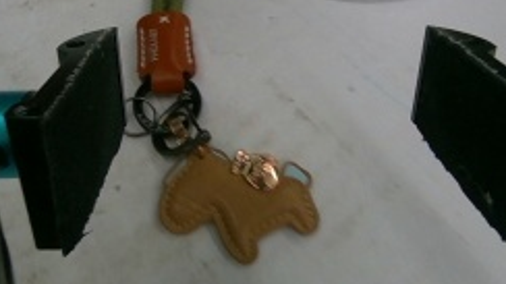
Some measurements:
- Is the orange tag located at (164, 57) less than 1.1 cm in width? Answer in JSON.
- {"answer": false}
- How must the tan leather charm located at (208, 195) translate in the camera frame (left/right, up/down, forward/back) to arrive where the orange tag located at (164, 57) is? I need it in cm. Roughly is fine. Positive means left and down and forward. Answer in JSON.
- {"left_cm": 2, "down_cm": -5, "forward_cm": 2}
